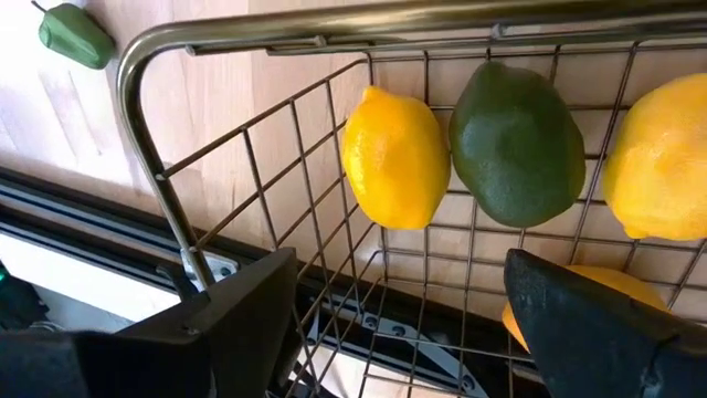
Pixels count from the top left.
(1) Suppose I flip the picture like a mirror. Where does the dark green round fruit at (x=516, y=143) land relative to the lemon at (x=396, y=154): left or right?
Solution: left
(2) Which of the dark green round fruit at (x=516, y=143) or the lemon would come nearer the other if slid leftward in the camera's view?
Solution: the dark green round fruit
